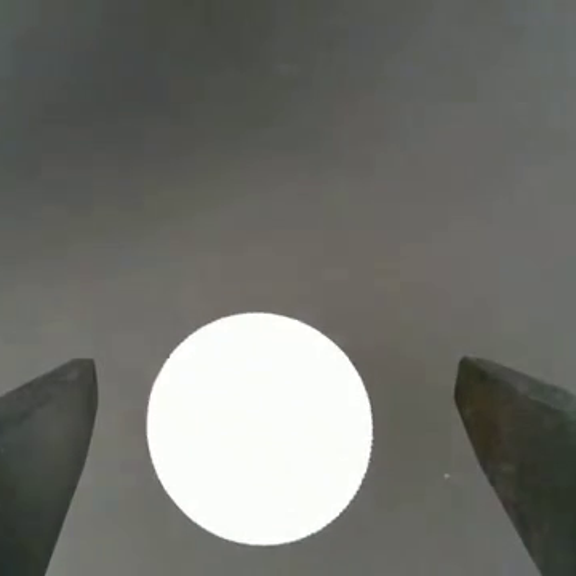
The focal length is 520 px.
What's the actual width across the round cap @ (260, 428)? 4.5 centimeters
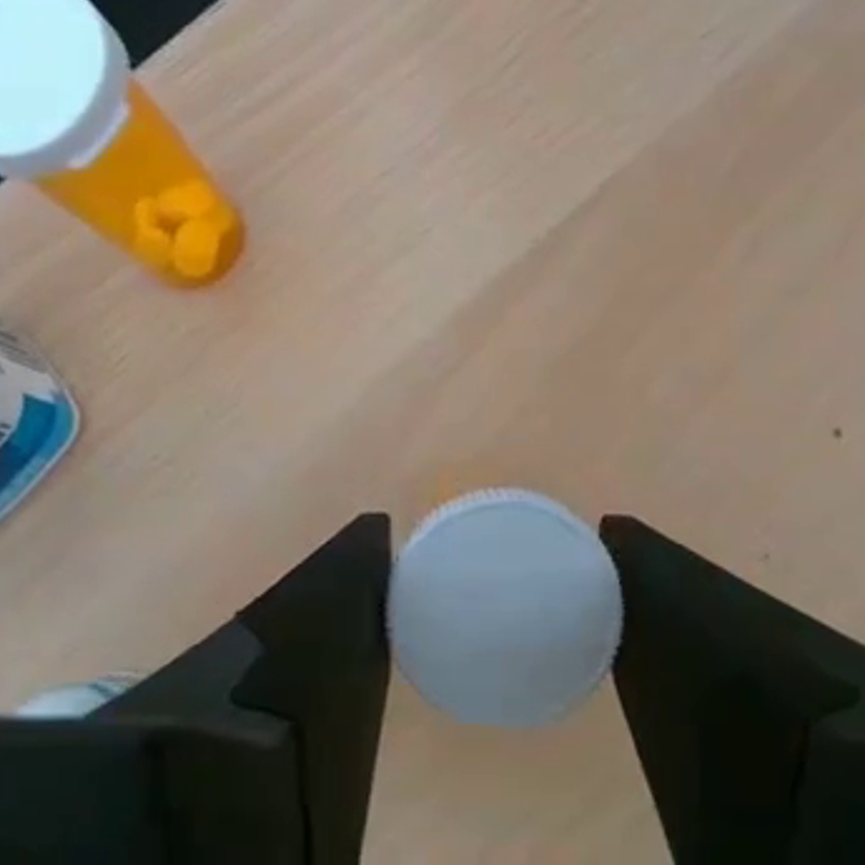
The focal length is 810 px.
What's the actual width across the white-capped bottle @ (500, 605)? 2.6 centimeters
